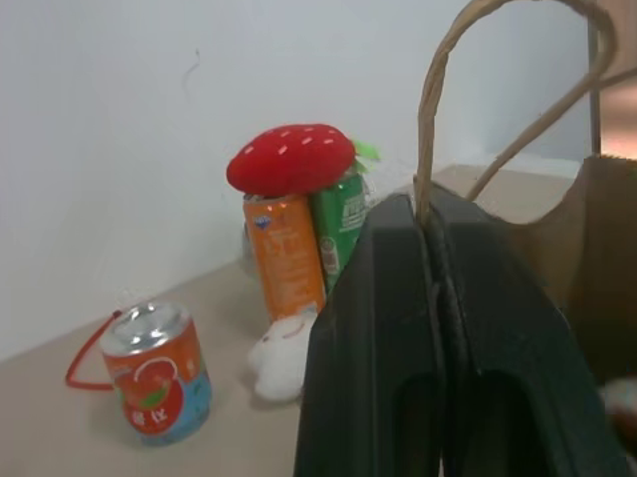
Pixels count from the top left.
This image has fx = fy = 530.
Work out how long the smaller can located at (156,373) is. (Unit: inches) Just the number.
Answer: 4.2
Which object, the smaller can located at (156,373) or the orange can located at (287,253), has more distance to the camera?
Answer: orange can
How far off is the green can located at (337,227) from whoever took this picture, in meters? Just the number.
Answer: 0.495
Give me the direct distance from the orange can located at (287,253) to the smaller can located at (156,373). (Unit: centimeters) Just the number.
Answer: 14.4
